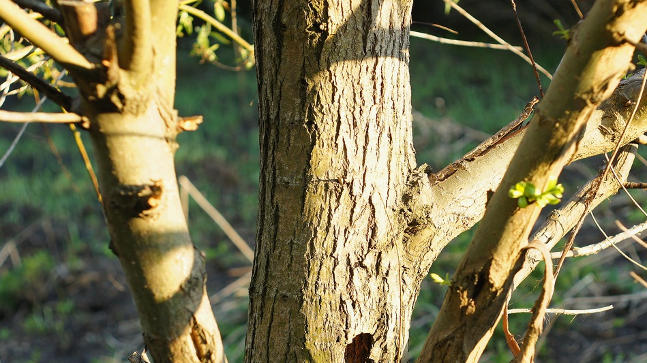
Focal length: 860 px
The bare twig at (534, 325) appears at a camera distance of 78.5 cm.
The knot on branch at (137, 198) appears at a camera distance of 68.4 cm.
The maximum extent of the knot on branch at (137, 198) is roughly 4.3 cm.
